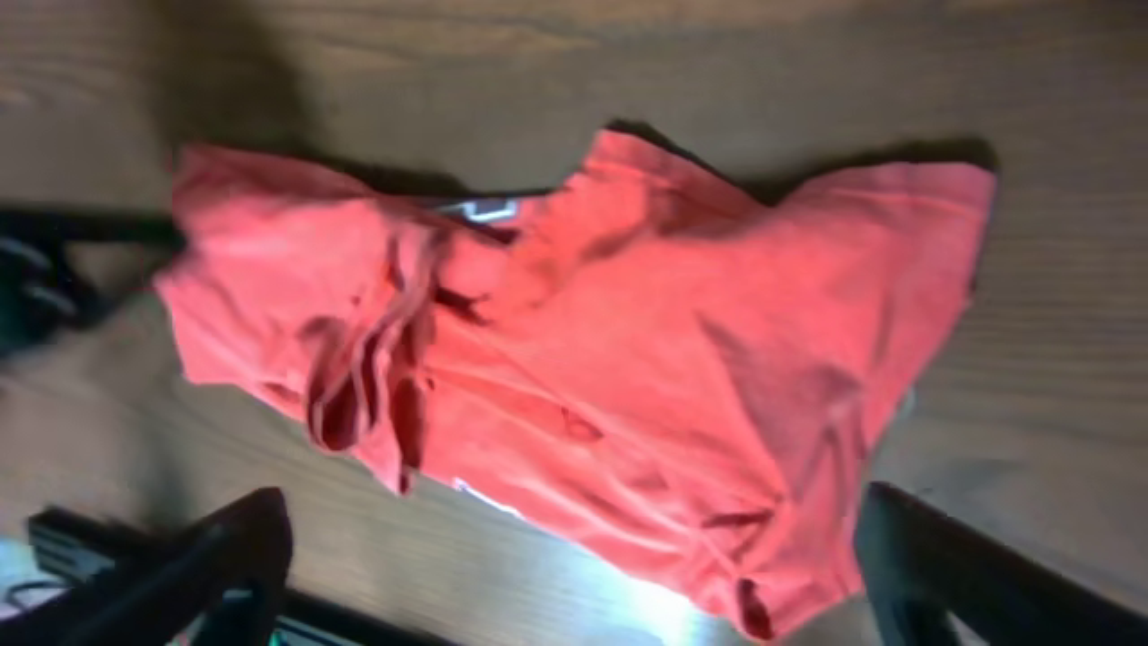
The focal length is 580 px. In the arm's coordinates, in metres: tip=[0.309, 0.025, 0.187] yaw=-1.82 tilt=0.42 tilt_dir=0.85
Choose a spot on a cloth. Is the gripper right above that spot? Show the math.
Cloth: pixel (639, 366)
Where the gripper would land: (713, 321)
Gap right in the image: about -0.033 m
Gap up in the image: about -0.026 m
Image right, in the arm's axes = (cos(yaw), sin(yaw)) = (cos(-1.82), sin(-1.82)) = (-0.247, -0.969)
Image up, in the arm's axes = (-sin(yaw), cos(yaw)) = (0.969, -0.247)
Move = gap right * image right + gap up * image up = -0.033 * (-0.247, -0.969) + (-0.026) * (0.969, -0.247) = (-0.017, 0.038) m
Goal = tip + move = (0.309, 0.025) + (-0.017, 0.038) = (0.292, 0.063) m
Length of the move = sqrt((-0.017)^2 + 0.038^2) = 0.042 m
Lined up (within 0.02 m)? 0.042 >= 0.02, so no
